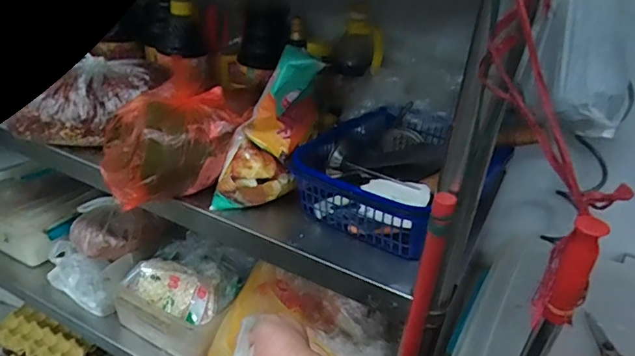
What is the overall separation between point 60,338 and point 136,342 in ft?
1.466

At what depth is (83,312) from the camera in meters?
1.128

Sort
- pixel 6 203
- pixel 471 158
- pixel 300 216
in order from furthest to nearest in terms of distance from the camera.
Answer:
pixel 6 203, pixel 300 216, pixel 471 158

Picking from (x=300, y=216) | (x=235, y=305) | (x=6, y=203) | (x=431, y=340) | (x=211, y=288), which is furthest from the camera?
(x=6, y=203)

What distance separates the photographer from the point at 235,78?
3.369 ft

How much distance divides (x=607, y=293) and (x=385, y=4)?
0.679 metres

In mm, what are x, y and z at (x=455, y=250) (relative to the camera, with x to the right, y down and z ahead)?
(158, 83, 558)

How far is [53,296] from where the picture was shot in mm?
1187

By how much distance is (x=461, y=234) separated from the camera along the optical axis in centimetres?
55.1

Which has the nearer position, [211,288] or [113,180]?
[113,180]

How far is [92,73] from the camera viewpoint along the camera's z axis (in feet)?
2.912

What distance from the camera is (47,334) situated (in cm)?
138.4

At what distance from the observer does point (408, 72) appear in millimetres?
971

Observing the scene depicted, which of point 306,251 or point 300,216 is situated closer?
point 306,251

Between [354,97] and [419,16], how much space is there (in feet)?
0.660

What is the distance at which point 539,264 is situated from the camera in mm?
861

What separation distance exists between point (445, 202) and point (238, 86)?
61.7 cm

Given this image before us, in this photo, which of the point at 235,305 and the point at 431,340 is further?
the point at 235,305

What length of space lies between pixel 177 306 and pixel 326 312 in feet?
1.207

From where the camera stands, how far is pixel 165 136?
0.705 metres

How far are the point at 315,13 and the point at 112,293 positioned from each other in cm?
82.0

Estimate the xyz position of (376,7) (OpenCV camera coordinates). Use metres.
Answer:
(0.114, -0.331, 0.941)

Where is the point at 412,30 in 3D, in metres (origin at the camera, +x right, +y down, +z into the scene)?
(0.172, -0.267, 0.878)
